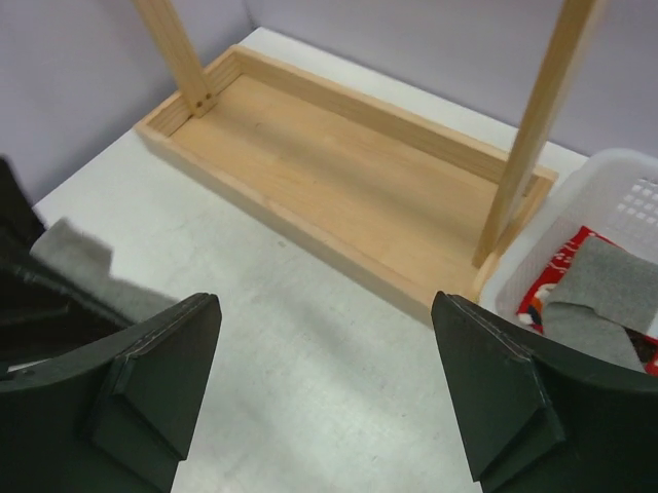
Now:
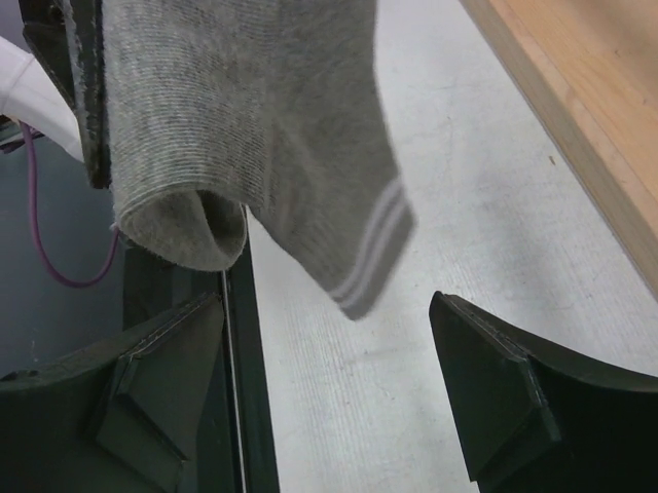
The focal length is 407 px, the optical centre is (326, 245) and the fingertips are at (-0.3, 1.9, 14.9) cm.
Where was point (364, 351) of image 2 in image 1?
[228, 471]
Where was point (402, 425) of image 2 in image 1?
out of view
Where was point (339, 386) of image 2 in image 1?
out of view
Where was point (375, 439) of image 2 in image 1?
out of view
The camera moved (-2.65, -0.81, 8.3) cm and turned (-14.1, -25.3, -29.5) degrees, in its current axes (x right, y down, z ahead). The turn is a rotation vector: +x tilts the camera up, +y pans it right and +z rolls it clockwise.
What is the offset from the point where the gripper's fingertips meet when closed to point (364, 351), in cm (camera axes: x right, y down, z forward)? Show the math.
Match in image 1: (228, 471)
Lens distortion: too large to triangulate
Depth ≈ 39.6 cm
Right of the camera = (x − centre x) × depth / focal length = (364 − 326) × 39.6 / 407 = 3.7 cm
Down from the camera = (y − centre y) × depth / focal length = (351 − 245) × 39.6 / 407 = 10.3 cm
From the fingertips = (right, down, depth) − fingertips = (3.7, 10.3, 39.6) − (-0.3, 1.9, 14.9) = (4.0, 8.4, 24.7) cm
Is that point where the fingertips would close? no
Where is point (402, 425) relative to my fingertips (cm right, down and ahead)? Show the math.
Match in image 1: out of view, so can't triangulate
Depth ≈ 35.9 cm
Right of the camera ≈ 6.7 cm
Down from the camera ≈ 16.1 cm
From the fingertips = (right, down, depth) − fingertips = (6.7, 16.1, 35.9) − (-0.3, 1.9, 14.9) = (7.0, 14.2, 21.0) cm
Is that point where the fingertips would close? no
